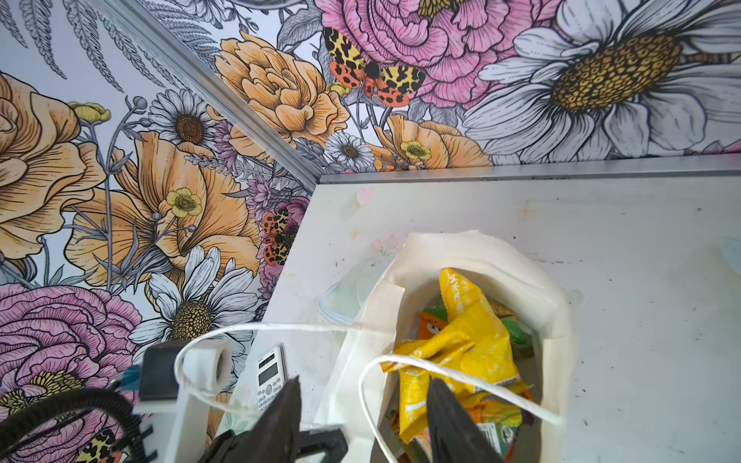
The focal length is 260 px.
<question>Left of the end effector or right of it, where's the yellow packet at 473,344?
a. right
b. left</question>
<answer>a.</answer>
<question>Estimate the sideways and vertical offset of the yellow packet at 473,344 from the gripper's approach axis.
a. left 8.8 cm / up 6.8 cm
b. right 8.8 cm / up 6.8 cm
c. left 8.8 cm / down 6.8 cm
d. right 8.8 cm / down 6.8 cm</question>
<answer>d.</answer>
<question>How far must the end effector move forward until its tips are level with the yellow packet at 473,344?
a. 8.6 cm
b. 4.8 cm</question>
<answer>a.</answer>
